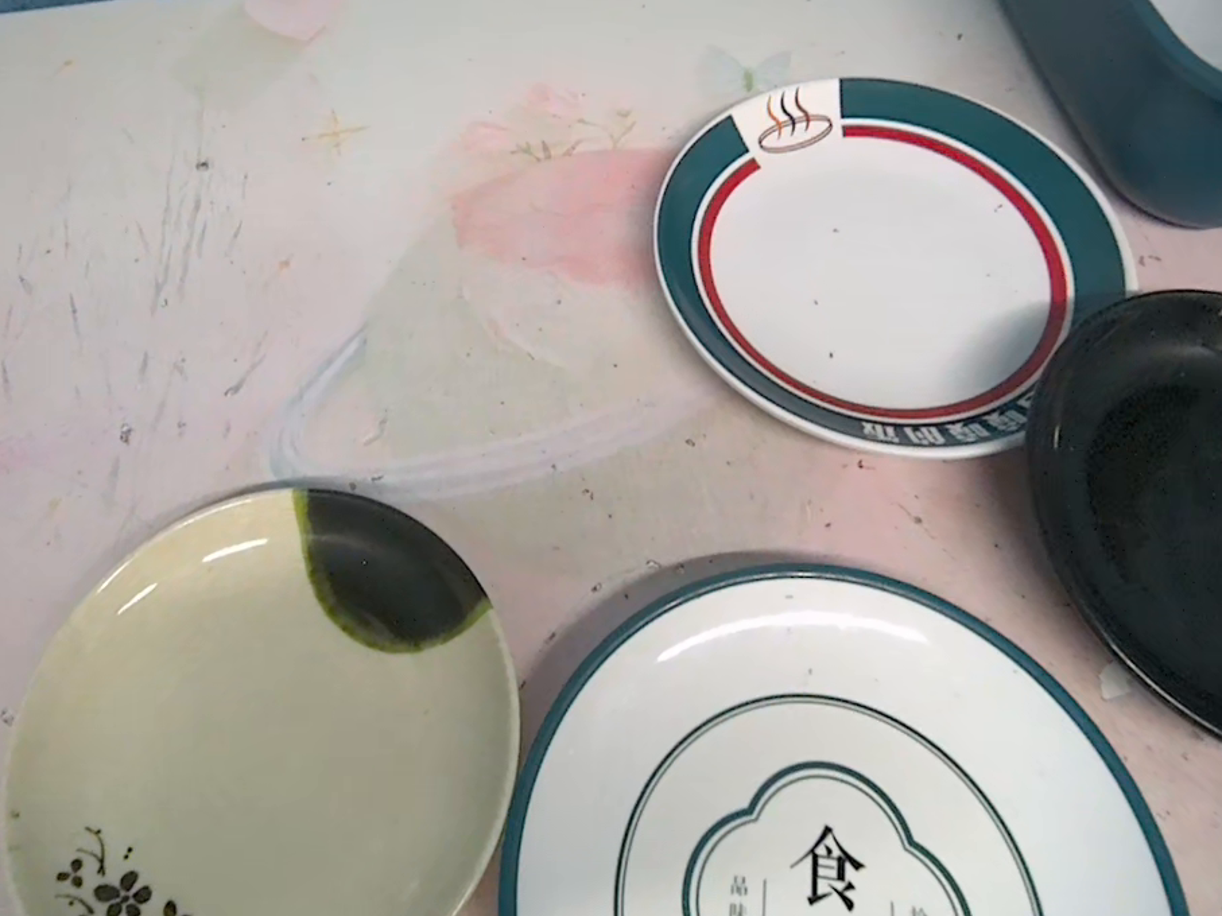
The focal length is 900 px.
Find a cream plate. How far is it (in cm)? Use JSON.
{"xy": [259, 777], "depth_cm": 28.0}
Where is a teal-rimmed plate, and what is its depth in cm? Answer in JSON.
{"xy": [888, 251], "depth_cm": 37.4}
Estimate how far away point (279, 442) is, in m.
0.341
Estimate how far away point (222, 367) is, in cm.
35.8
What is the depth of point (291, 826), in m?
0.272
